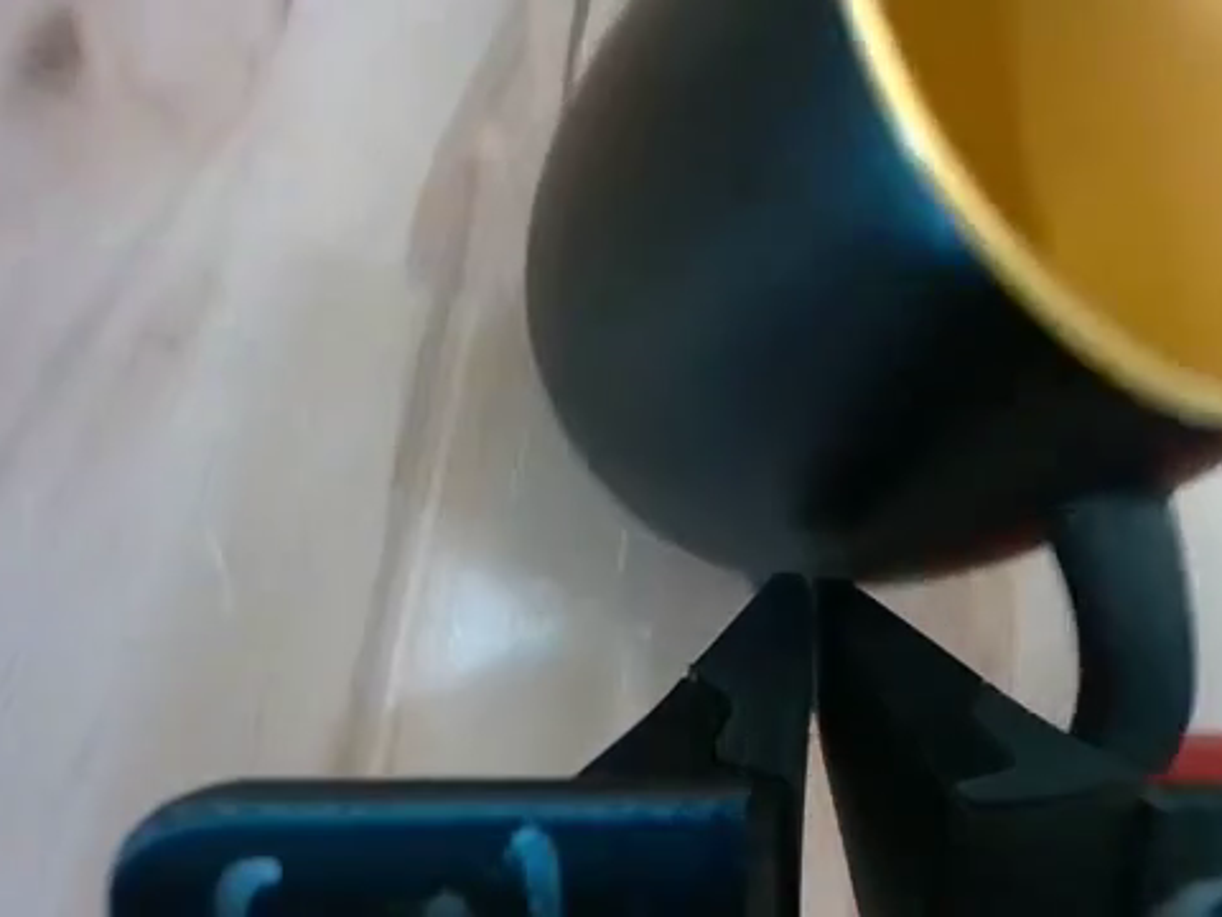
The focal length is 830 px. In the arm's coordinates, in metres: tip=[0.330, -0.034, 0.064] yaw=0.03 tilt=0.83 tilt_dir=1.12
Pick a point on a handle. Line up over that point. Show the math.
Handle: pixel (1136, 625)
Spot straight below the gripper: (651, 665)
Offset right in the picture ≈ 0.018 m
Offset up in the picture ≈ -0.007 m, ignoring height (the point only appears above the landing spot because of the viewpoint)
Picture right, in the arm's axes = (cos(yaw), sin(yaw)) = (cos(0.03), sin(0.03)) = (1.000, 0.030)
Picture up, in the arm's axes = (-sin(yaw), cos(yaw)) = (-0.030, 1.000)
Move = offset right × picture right + offset up × picture up = 0.018 × (1.000, 0.030) + (-0.007) × (-0.030, 1.000) = (0.018, -0.006) m
New position = tip + move = (0.330, -0.034) + (0.018, -0.006) = (0.348, -0.040) m
Distance to move = √(0.018² + (-0.006)²) = 0.019 m
Lined up to begin with (within 0.02 m)? 0.019 < 0.02, so yes
